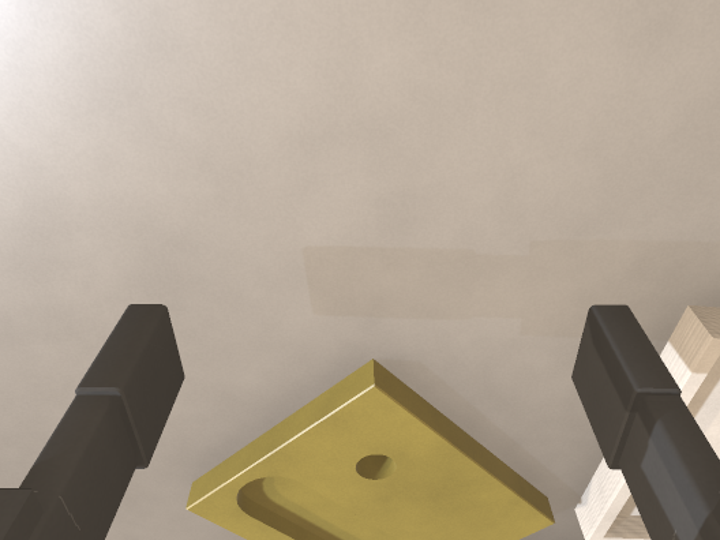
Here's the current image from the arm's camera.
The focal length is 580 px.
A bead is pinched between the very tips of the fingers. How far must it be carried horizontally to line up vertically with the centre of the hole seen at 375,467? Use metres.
0.079 m.
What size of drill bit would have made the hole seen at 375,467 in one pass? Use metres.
0.015 m.
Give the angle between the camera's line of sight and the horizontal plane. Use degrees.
56°.
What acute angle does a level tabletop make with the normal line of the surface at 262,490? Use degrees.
90°.
